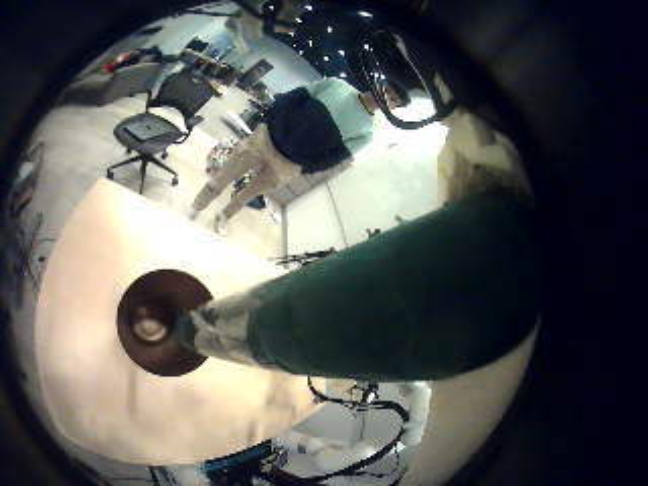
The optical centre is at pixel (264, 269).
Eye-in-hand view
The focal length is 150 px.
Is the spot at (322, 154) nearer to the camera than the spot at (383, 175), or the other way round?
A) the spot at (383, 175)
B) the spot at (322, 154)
B
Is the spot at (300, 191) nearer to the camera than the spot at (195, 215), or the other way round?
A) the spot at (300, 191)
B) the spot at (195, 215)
B
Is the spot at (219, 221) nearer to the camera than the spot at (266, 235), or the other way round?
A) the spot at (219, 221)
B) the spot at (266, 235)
A
